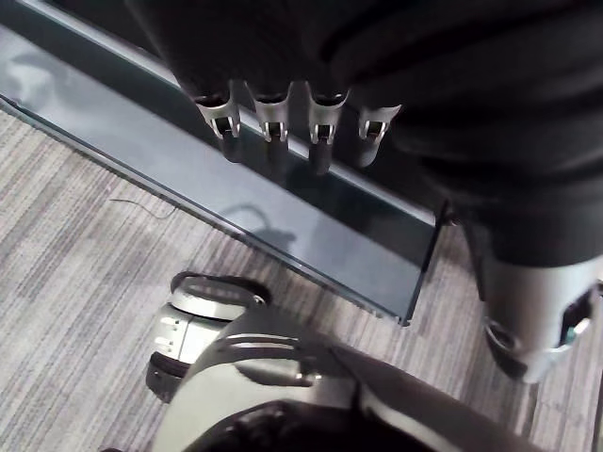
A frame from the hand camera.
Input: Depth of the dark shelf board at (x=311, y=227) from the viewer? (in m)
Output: 0.491 m.
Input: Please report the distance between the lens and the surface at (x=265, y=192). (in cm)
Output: 48.4 cm.
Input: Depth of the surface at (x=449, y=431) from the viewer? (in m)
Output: 0.096 m.
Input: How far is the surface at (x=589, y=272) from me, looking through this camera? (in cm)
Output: 8.0 cm.
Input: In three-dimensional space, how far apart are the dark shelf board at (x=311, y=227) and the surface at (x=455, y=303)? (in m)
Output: 0.439 m.
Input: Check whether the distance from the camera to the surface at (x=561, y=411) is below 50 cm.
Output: No.
